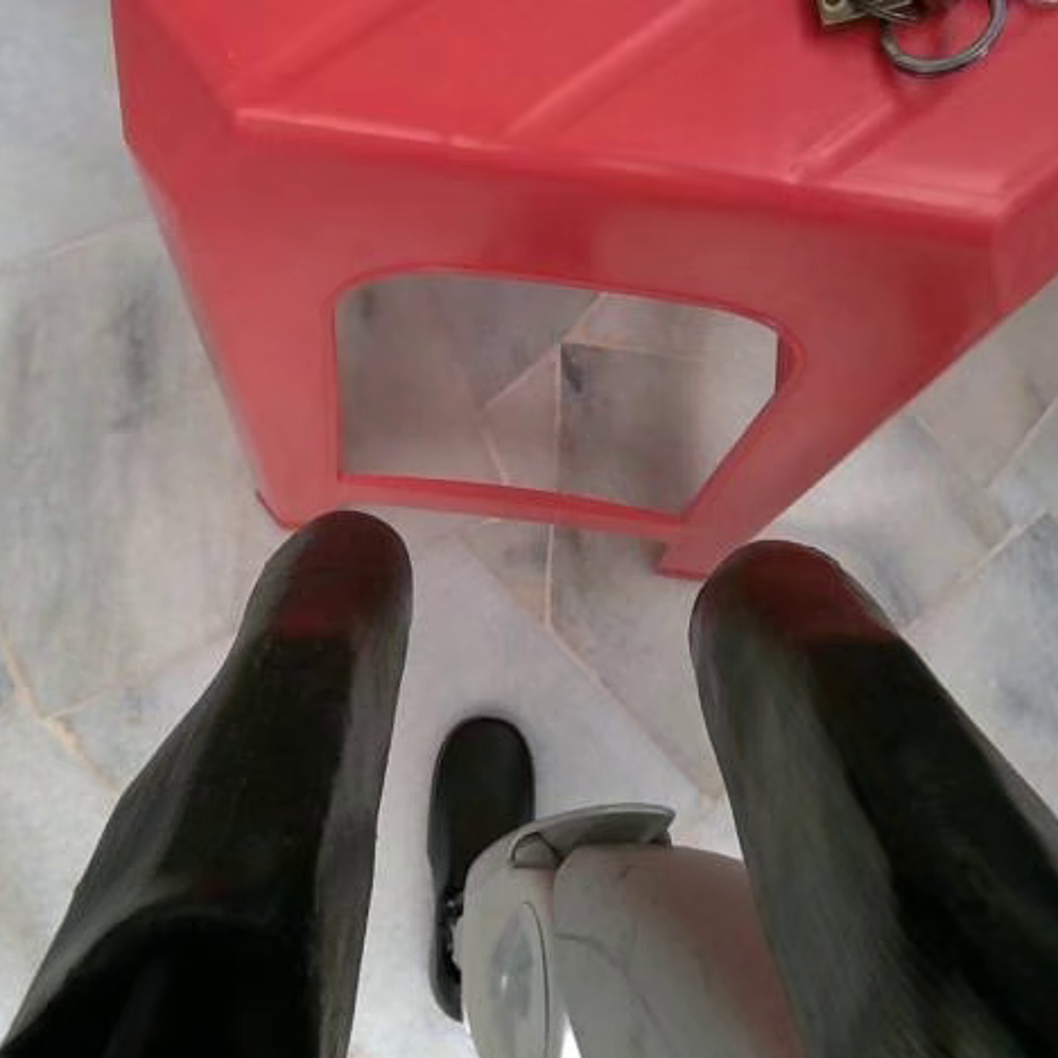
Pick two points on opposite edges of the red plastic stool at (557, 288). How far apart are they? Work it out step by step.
Actual span ≈ 25.0 cm
Edges: (188, 288), (1038, 288)
Span in pixels = 1038 − 188 = 850 px
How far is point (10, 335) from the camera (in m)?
0.670
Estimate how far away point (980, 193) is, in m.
0.236
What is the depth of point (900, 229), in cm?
23.6
